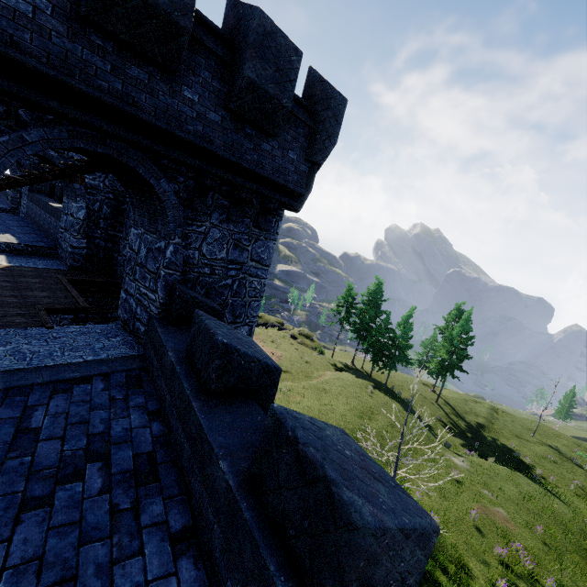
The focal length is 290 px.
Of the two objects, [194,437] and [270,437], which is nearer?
[270,437]

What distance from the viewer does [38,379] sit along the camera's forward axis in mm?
5246

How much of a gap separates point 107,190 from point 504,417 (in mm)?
51984

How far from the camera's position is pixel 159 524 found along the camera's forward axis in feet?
11.3

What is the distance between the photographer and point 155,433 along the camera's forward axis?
15.7 feet

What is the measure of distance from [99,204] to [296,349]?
34857 mm

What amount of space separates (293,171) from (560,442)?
5063cm

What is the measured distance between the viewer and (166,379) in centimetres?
523

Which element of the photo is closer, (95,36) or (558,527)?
(95,36)

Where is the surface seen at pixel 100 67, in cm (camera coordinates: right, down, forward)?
(-298, -349, 453)

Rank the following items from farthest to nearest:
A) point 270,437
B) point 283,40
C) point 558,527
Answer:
point 558,527 > point 283,40 > point 270,437

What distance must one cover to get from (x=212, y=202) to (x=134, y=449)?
531 centimetres

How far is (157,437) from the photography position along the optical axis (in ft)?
15.5

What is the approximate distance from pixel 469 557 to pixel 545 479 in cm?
2074

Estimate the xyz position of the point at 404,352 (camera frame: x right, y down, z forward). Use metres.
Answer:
(13.99, 7.49, 37.16)

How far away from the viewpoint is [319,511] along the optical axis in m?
2.19

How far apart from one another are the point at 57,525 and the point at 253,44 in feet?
25.8

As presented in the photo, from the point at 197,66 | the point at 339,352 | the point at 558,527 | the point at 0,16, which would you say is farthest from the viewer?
the point at 339,352

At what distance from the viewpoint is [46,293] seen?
29.8ft

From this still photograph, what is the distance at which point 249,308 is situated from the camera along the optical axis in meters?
9.08

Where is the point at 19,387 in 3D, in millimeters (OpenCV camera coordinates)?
(-4649, 1597, 4984)

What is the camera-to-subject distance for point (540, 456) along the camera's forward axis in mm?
32812

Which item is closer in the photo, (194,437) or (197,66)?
(194,437)
